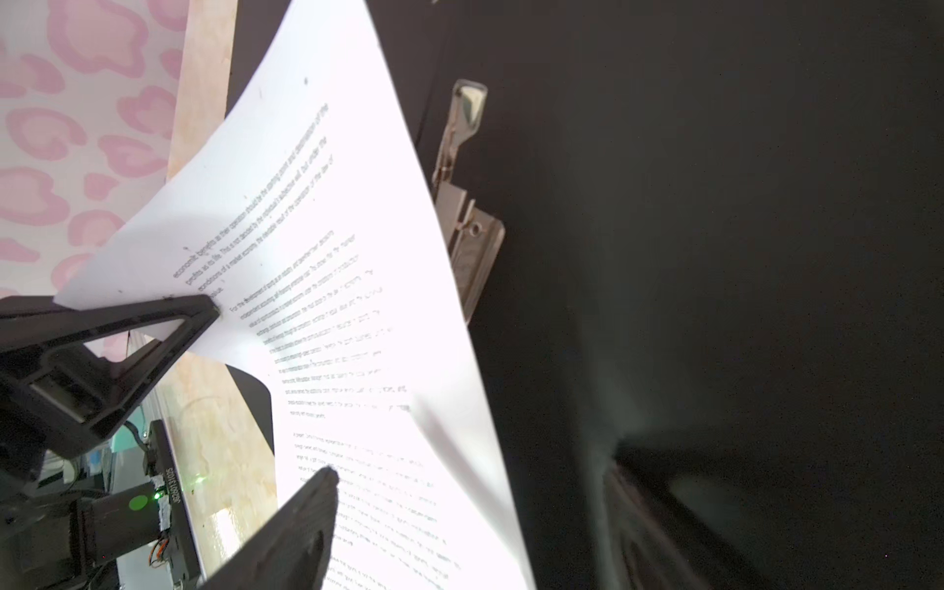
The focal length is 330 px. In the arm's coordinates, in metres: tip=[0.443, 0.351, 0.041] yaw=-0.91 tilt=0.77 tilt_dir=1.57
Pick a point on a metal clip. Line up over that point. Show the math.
Metal clip: at (473, 232)
Spot straight below the gripper: (511, 448)
Offset right in the picture ≈ -0.012 m
Offset up in the picture ≈ 0.070 m
Picture right, in the arm's axes = (cos(yaw), sin(yaw)) = (cos(-0.91), sin(-0.91)) = (0.614, -0.790)
Picture up, in the arm's axes = (-sin(yaw), cos(yaw)) = (0.790, 0.614)
Move = offset right · picture right + offset up · picture up = -0.012 · (0.614, -0.790) + 0.070 · (0.790, 0.614) = (0.048, 0.052) m
New position = tip + move = (0.443, 0.351) + (0.048, 0.052) = (0.491, 0.403) m
Distance to move = √(0.048² + 0.052²) = 0.071 m
Lined up to begin with (within 0.02 m)? 0.071 ≥ 0.02, so no
